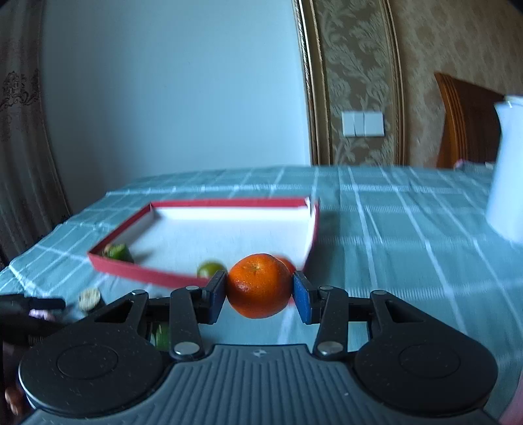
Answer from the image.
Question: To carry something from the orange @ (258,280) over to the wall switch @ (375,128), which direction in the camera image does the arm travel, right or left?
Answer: Right.

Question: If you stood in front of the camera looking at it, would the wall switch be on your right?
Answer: No.

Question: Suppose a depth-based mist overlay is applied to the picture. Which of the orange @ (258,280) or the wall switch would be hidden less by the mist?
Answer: The orange.

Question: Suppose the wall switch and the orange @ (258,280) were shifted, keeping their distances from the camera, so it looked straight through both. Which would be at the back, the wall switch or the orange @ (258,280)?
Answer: The wall switch.

